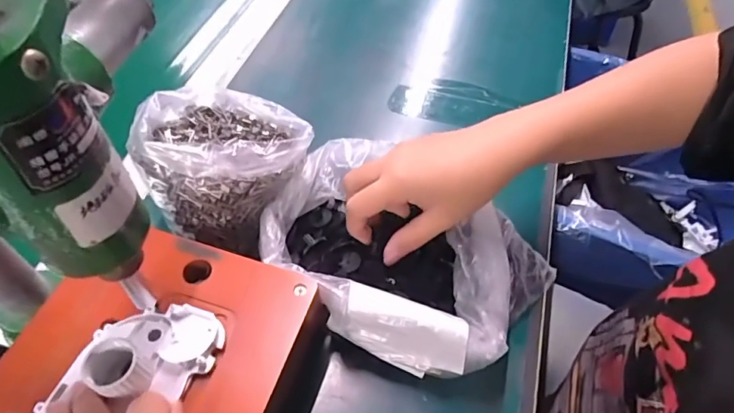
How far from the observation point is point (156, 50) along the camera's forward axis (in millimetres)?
677

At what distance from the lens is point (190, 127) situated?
14.82 inches

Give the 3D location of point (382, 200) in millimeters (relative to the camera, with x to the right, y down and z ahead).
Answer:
(11, -4, 333)

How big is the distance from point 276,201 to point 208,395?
5.69 inches

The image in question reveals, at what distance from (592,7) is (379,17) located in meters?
0.714

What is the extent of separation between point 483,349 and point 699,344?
12.0 centimetres

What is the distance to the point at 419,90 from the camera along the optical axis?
0.527 metres

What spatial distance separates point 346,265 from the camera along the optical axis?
36.4 cm

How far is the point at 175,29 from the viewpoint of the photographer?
67.6 centimetres

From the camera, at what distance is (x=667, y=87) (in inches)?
13.85

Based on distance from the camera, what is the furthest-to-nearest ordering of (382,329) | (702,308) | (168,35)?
(168,35) → (382,329) → (702,308)

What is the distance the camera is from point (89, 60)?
19.5 cm

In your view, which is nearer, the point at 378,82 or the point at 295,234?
the point at 295,234

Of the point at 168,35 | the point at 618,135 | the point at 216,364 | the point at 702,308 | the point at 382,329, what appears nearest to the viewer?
the point at 702,308

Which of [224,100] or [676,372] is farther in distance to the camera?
[224,100]

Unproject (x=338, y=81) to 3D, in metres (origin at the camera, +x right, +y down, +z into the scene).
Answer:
(-0.031, -0.134, 0.524)

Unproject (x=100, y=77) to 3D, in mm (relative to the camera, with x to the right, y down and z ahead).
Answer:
(-107, -52, 198)

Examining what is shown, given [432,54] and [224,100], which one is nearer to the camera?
[224,100]

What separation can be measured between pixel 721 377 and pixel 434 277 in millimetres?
182

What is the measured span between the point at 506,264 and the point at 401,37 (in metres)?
0.323

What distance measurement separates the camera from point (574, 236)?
60.2cm

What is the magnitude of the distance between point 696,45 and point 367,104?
28.9 cm

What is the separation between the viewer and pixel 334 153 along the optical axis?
38.7cm
